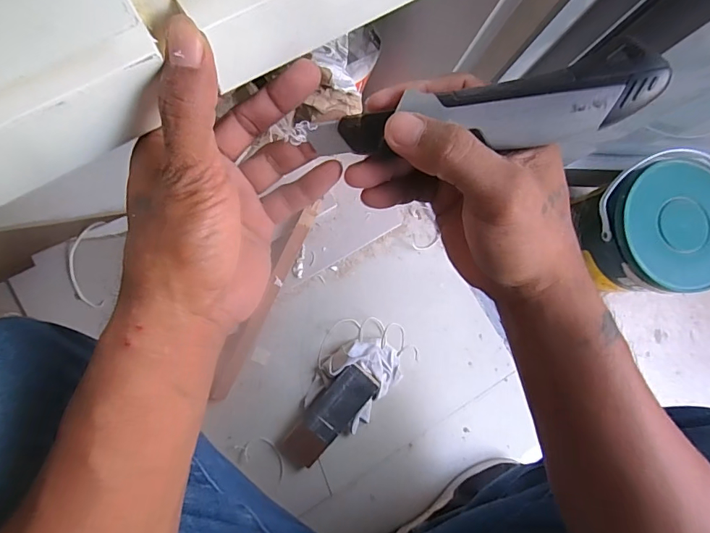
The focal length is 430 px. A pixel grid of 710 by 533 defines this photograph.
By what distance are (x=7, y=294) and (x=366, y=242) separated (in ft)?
1.544

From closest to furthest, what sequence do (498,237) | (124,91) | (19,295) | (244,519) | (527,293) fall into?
(124,91) < (498,237) < (527,293) < (244,519) < (19,295)

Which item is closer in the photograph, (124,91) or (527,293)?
(124,91)

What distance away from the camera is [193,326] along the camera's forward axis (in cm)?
20.9

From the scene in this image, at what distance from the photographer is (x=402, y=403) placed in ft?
2.044

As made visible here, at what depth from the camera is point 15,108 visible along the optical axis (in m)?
0.163

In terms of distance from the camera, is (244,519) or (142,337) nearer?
(142,337)

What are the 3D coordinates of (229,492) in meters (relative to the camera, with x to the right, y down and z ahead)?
(-0.095, 0.173, 0.328)

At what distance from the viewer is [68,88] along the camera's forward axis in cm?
16.8

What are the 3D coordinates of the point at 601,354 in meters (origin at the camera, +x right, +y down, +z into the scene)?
(0.131, 0.047, 0.230)

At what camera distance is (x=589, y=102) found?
0.659 feet

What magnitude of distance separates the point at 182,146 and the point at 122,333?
90mm

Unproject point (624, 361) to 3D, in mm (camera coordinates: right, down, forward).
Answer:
(145, 51, 232)

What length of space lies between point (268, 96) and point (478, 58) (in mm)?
201

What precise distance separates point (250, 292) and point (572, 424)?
19.9cm

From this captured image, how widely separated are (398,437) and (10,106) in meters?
0.582

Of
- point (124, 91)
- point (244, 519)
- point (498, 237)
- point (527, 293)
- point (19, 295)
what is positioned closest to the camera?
point (124, 91)

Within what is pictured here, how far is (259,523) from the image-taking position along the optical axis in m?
0.330

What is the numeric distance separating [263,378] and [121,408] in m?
0.410

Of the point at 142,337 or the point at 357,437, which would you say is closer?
the point at 142,337

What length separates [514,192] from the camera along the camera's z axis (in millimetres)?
196

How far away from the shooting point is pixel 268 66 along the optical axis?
22.8 centimetres

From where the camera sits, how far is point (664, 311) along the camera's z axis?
0.755 metres
